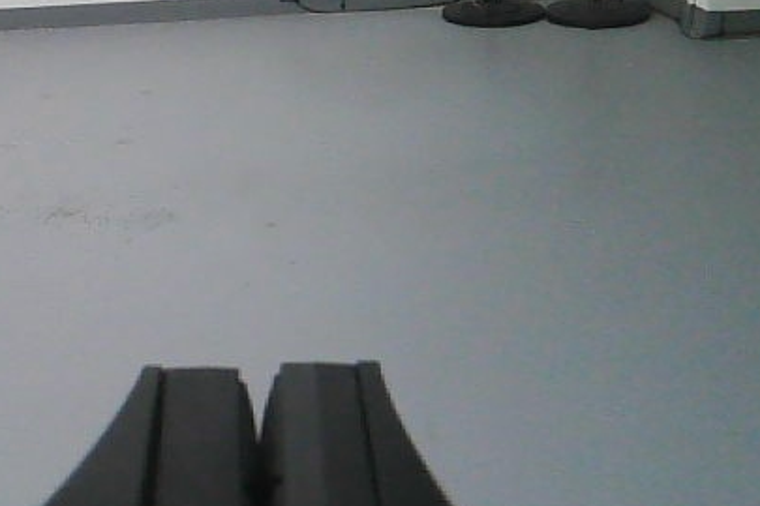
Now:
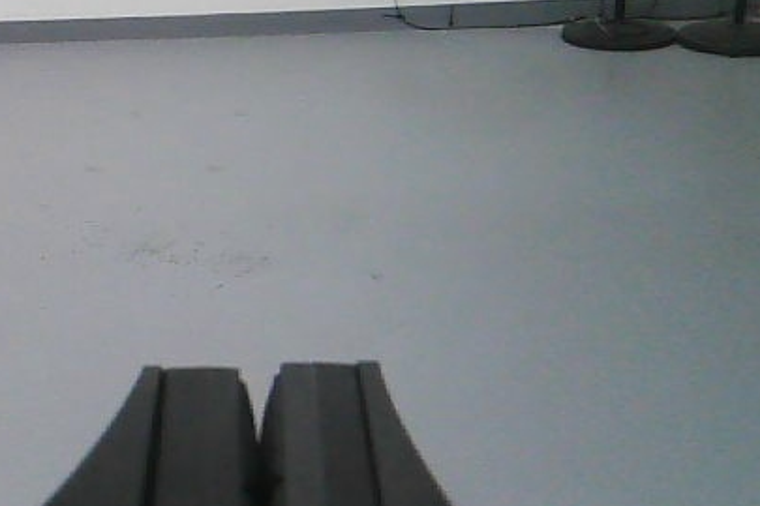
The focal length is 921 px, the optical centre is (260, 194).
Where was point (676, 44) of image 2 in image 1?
[544, 19]
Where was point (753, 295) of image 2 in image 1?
[593, 224]
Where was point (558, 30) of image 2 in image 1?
[439, 11]
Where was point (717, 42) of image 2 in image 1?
[579, 16]
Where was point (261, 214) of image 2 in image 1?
[168, 178]
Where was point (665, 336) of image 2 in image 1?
[518, 260]
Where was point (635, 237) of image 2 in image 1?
[498, 182]
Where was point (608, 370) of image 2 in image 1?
[469, 289]
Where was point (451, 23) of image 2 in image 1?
[343, 6]
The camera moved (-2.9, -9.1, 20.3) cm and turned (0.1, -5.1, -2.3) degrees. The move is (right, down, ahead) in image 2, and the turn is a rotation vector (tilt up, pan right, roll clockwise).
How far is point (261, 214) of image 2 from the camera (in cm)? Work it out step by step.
In image 1: (168, 178)
Lens distortion: small
Corrected for the turn = (168, 178) rotated by (-0.1, 5.1, 2.3) degrees = (251, 178)
Parallax in y = 178 - 214 = -36 px
Pixels from centre = 178 - 194 = -16 px
Depth = (focal length * move down - pixels from centre * move ahead) / parallax = (921 * (-9.1) - (-16) * 20.3) / (-36) = (-8381.1 - (-324.8)) / (-36) = -8056.3 / (-36) = 223.8 cm
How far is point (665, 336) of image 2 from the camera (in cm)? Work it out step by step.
In image 1: (518, 260)
Lens distortion: small
Corrected for the turn = (518, 260) rotated by (-0.1, 5.1, 2.3) degrees = (606, 276)
Parallax in y = 276 - 336 = -60 px
Pixels from centre = 276 - 194 = 82 px
Depth = (focal length * move down - pixels from centre * move ahead) / parallax = (921 * (-9.1) - 82 * 20.3) / (-60) = (-8381.1 - 1664.6) / (-60) = -10045.7 / (-60) = 167.4 cm
